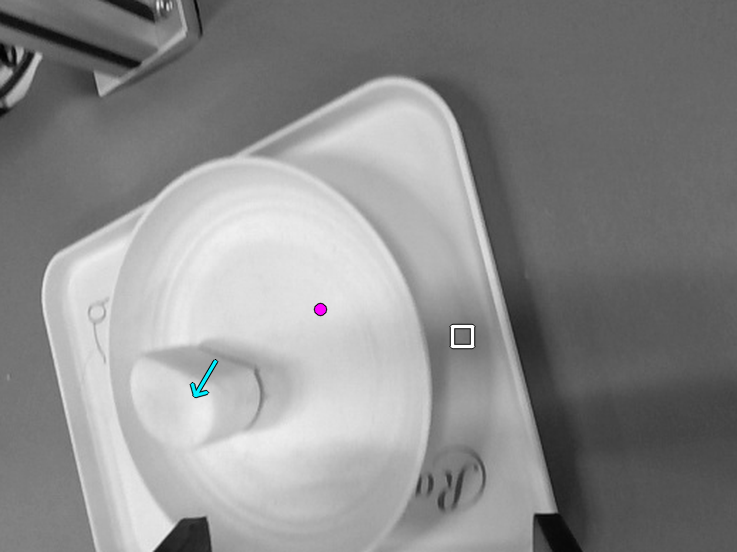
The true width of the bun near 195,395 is 0.062 m.
